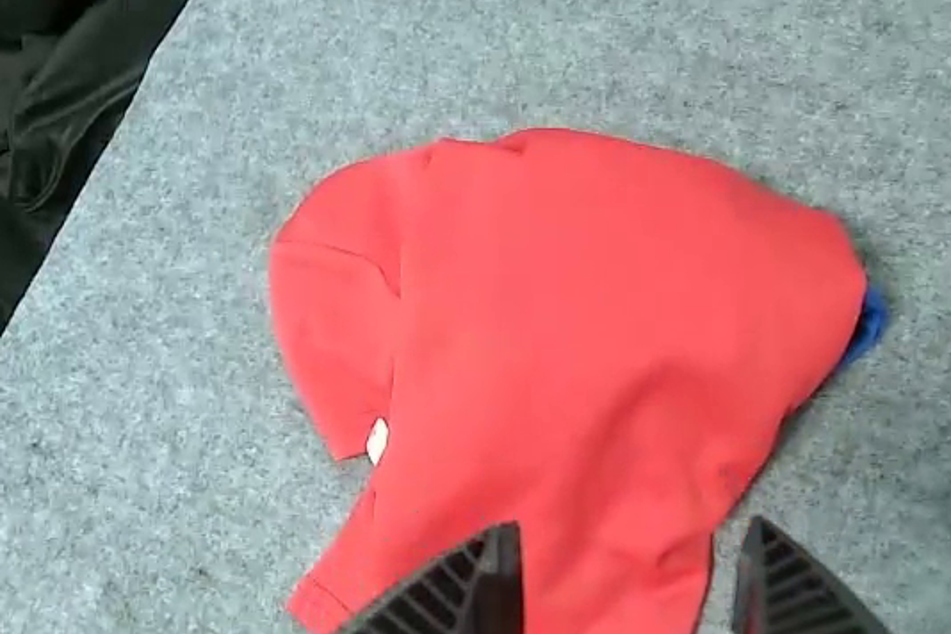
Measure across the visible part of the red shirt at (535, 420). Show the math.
Physical size ≈ 20.3 cm
Endpoints: (271, 286), (725, 516)
Size in pixels = sqrt((725 - 271)^2 + (516 - 286)^2) = 509 px
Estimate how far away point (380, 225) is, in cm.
30.9
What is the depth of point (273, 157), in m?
0.37
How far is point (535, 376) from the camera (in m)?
0.26
